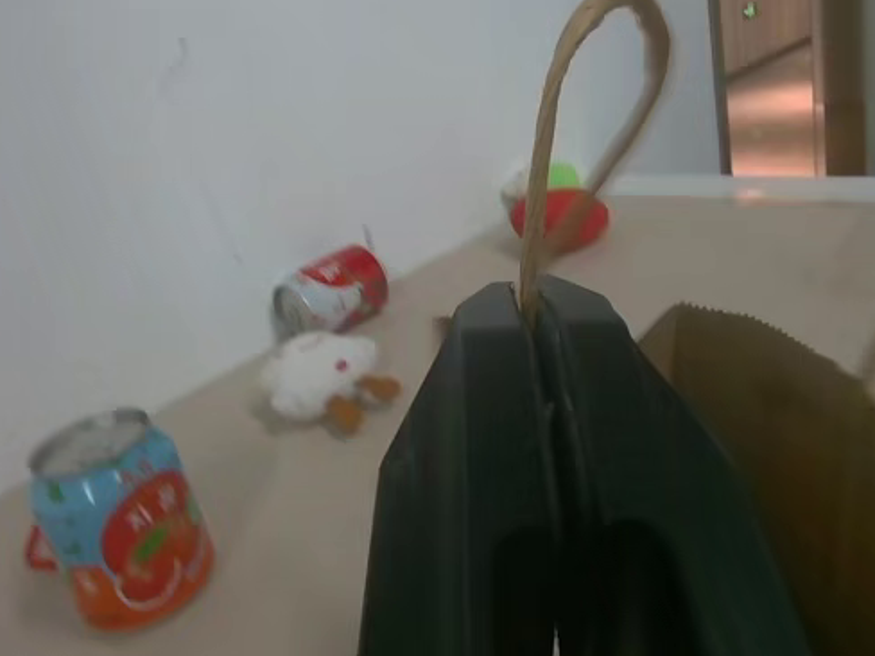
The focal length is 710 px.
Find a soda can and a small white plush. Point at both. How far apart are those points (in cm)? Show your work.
Soda can: at (121, 542), depth: about 33.2 cm
Small white plush: at (325, 375), depth: about 49.0 cm
Offset in the image plane: about 8.7 cm
Depth offset = 49.0 - 33.2 = 15.8 cm
Straight-line distance = sqrt(offset in the image plane^2 + depth offset^2) = sqrt(8.7^2 + 15.8^2) = 18.0 cm
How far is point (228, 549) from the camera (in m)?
0.383
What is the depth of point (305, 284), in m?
0.611
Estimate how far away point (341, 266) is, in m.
0.633
